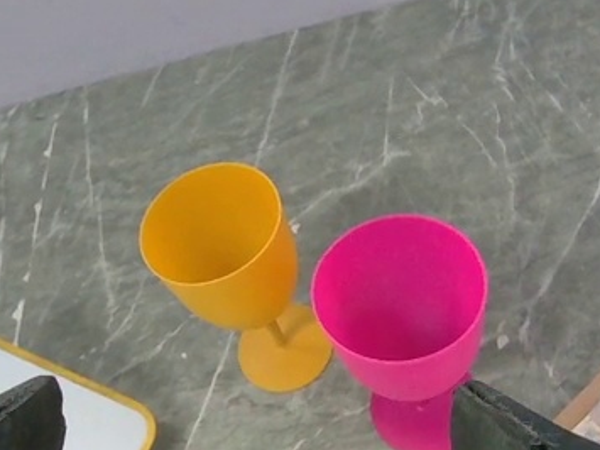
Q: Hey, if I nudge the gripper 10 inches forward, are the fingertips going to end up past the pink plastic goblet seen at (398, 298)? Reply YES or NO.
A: YES
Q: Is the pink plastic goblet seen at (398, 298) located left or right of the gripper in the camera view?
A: Right
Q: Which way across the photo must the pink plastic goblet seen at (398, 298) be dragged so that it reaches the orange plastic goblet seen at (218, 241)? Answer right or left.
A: Left
